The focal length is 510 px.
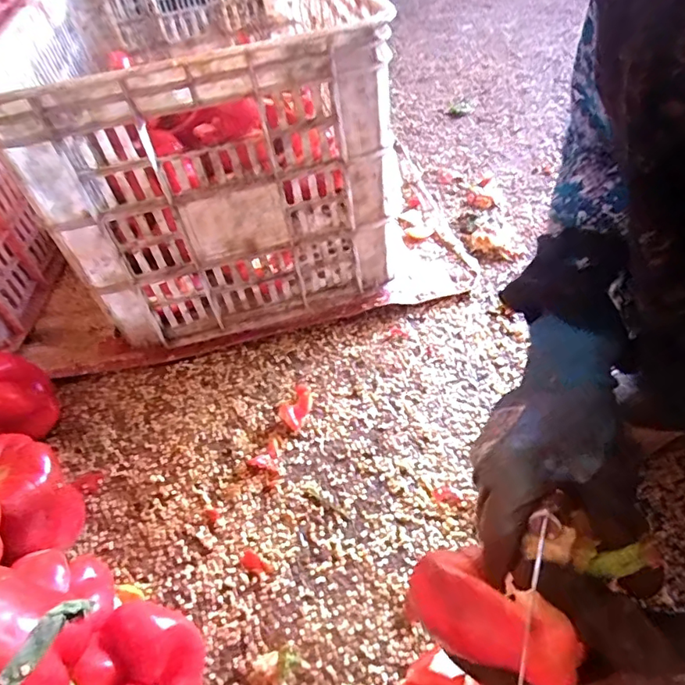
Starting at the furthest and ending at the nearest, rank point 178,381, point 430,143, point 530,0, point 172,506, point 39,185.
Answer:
point 530,0 → point 430,143 → point 178,381 → point 172,506 → point 39,185

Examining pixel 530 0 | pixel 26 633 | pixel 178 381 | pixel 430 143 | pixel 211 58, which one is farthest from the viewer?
pixel 530 0

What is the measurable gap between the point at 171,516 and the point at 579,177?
438mm

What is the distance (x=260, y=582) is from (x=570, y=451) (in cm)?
27.8

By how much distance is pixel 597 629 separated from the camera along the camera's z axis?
242 millimetres

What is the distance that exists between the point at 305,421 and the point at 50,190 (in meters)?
0.309

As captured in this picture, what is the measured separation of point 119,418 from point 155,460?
7.4 centimetres

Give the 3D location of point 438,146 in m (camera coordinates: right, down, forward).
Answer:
(0.165, -0.335, 0.865)

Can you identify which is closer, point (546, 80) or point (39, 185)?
point (39, 185)

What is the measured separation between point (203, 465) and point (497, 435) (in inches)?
12.11

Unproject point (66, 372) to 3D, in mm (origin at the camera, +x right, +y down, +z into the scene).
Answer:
(-317, 34, 595)

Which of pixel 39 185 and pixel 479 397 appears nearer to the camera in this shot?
pixel 39 185

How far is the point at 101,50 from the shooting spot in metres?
0.756

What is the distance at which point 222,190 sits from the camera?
1.540 ft

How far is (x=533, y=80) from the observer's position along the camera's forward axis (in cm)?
100.4

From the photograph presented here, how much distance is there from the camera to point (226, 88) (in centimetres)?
40.9

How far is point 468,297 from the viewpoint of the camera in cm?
61.6

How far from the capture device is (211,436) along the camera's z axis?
52.4 centimetres

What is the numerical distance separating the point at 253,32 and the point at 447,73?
1.492 ft

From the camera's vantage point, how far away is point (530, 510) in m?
0.274

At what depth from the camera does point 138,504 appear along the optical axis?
1.584 ft

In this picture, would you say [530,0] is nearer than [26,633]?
No

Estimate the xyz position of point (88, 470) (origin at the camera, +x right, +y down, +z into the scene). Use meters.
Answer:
(-0.250, 0.126, 0.512)
